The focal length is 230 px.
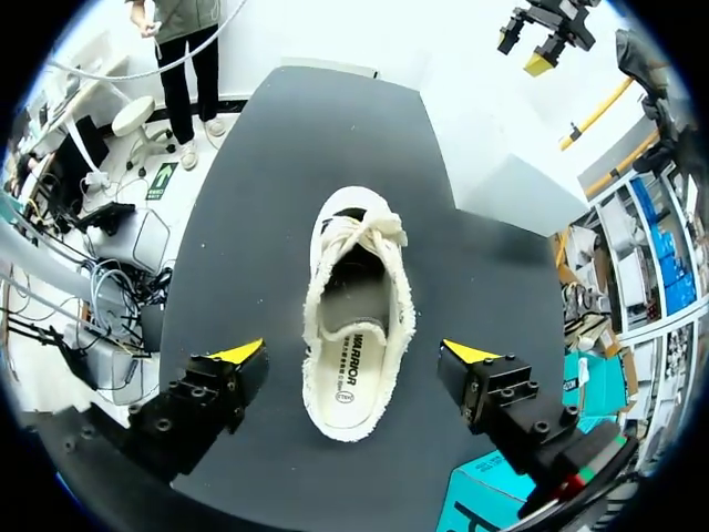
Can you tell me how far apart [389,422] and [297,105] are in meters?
0.507

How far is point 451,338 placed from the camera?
0.875 feet

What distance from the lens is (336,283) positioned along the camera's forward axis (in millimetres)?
193

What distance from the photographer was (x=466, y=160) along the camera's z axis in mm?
313

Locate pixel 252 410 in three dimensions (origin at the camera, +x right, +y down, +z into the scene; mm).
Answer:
(-107, 151, 187)

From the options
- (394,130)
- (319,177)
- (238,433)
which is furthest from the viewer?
(394,130)

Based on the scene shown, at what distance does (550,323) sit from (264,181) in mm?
546

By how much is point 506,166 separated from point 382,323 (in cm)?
25.0

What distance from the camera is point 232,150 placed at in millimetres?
286

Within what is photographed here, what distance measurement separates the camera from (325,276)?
15.4cm

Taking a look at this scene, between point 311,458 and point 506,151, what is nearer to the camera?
point 311,458

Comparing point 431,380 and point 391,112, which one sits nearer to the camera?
point 431,380

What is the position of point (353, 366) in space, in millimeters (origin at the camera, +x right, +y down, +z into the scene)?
(-2, 98, 208)

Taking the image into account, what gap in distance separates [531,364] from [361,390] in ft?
1.002

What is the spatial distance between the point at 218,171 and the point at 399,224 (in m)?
0.260

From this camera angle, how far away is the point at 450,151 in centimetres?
35.8

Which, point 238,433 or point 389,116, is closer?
point 238,433

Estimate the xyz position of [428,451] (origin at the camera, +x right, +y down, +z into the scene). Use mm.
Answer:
(89, 231, 207)

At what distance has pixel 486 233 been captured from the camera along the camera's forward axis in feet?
1.125

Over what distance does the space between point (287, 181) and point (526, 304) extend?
42.7cm

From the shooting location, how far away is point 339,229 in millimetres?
186

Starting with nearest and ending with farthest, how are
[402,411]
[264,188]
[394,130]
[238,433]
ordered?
1. [238,433]
2. [402,411]
3. [264,188]
4. [394,130]

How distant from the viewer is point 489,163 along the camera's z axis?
26.2cm
